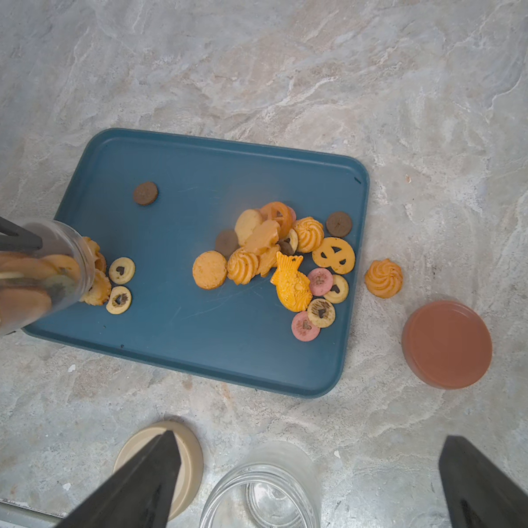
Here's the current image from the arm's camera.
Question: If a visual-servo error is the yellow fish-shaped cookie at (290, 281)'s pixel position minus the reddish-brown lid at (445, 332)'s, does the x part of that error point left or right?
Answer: Left.

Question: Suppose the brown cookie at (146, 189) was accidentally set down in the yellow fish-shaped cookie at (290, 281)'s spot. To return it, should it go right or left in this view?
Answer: Left.

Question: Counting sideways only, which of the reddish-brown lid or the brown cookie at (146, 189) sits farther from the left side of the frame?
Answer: The reddish-brown lid.

